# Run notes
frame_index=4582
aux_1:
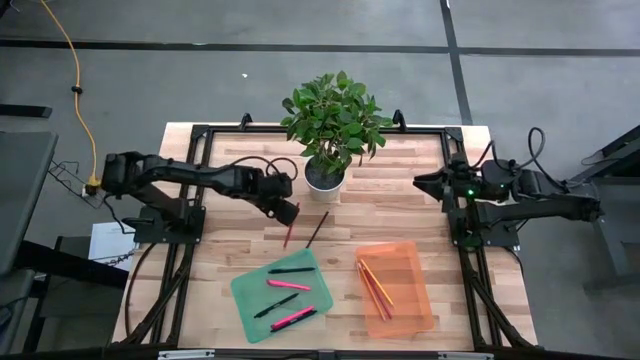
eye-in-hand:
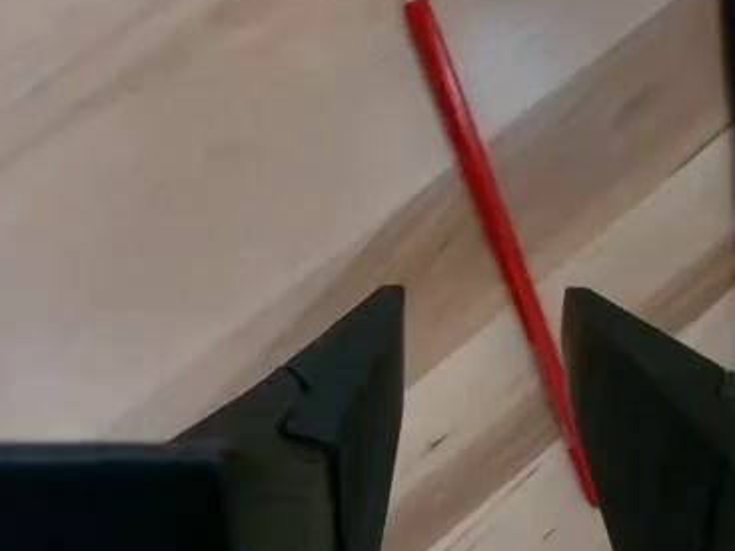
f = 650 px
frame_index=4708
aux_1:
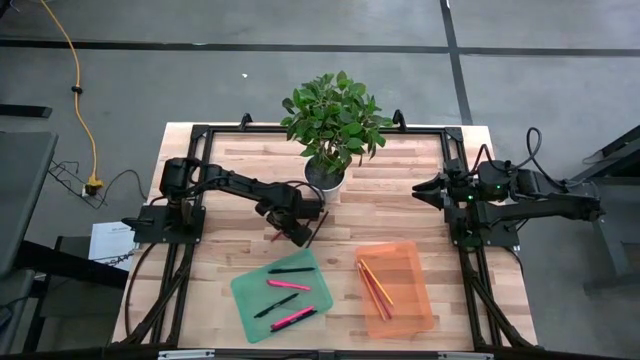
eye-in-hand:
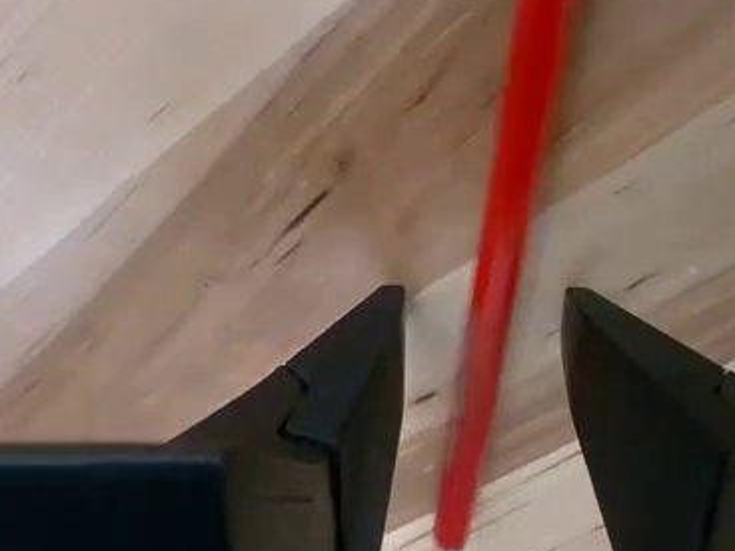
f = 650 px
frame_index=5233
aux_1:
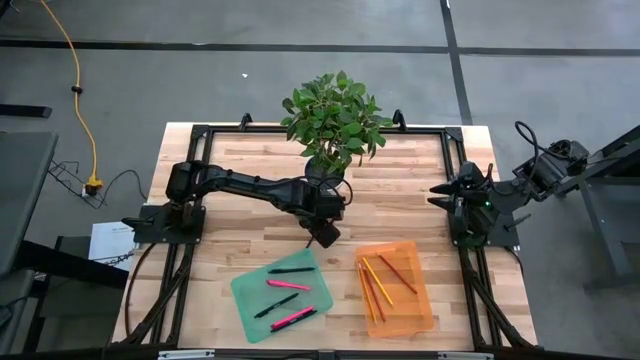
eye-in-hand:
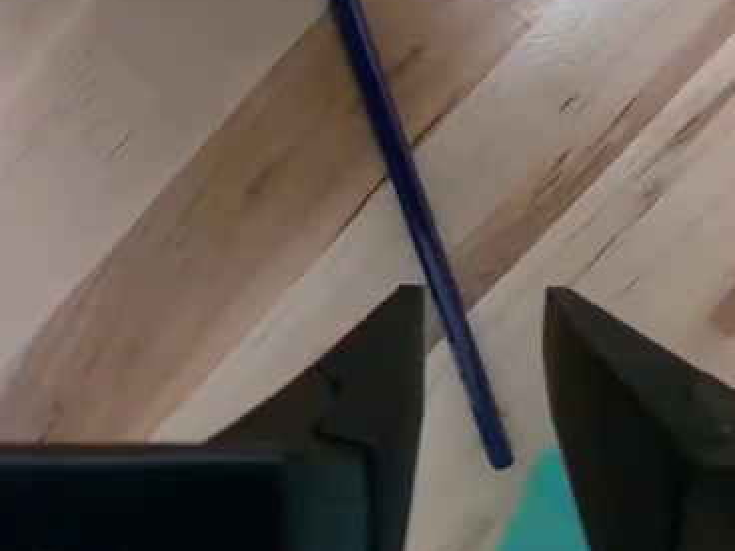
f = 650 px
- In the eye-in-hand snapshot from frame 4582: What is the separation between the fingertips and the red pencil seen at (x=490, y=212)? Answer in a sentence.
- The gap between the jaw tips and the red pencil seen at (x=490, y=212) is about 78 mm.
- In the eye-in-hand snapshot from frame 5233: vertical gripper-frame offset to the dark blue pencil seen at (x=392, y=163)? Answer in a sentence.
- The gripper's vertical error to the dark blue pencil seen at (x=392, y=163), expressed in its own frame, is 6 mm up.
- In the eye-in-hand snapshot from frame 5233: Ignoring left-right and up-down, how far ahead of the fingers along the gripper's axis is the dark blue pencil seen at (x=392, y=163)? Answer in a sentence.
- For the fingertips to be even with the dark blue pencil seen at (x=392, y=163), the arm must advance 75 mm.
